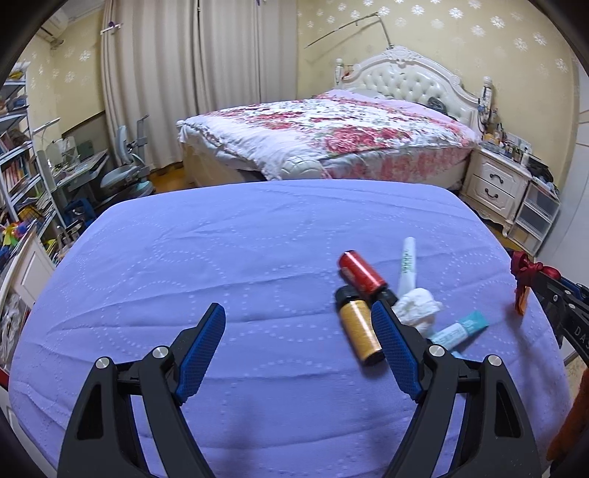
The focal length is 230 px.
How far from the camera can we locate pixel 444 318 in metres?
0.172

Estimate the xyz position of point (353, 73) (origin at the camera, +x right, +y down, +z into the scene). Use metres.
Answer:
(0.663, -2.062, 2.026)

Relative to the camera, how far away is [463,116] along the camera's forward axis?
1.327 meters

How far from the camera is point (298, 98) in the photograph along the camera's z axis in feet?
8.886

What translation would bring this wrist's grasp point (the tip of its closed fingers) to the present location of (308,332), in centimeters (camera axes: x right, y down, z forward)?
(0.9, 3.5, 4.6)

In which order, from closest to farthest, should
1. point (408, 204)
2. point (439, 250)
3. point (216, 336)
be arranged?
point (216, 336), point (439, 250), point (408, 204)

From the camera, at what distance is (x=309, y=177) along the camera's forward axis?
451 millimetres

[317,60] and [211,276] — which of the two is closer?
[211,276]

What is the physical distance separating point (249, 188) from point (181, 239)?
0.516 feet

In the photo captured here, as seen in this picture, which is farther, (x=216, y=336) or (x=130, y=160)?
(x=130, y=160)

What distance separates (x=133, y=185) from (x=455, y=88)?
3131mm

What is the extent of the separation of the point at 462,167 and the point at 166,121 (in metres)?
2.876

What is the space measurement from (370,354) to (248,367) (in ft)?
0.298

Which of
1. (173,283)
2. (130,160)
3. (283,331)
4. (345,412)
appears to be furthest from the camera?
(130,160)

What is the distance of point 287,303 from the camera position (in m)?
0.199

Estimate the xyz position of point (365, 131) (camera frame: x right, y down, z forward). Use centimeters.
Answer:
(23.6, -40.3, 68.7)

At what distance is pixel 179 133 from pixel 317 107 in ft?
3.766

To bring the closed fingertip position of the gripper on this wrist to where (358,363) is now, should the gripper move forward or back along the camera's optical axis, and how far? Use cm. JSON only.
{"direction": "forward", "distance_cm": 2.1}

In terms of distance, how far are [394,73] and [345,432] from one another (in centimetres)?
262.1

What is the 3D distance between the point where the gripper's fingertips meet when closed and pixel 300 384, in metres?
0.065

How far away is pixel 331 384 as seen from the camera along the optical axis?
0.141 m

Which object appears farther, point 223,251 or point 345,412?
point 223,251

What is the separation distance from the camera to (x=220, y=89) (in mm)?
2043

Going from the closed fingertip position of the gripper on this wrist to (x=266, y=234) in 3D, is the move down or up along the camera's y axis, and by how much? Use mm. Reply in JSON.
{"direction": "up", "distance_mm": 51}

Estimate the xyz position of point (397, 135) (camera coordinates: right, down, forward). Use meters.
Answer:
(0.387, -0.433, 0.734)

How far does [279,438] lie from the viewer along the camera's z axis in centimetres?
11.0

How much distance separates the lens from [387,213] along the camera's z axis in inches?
12.04
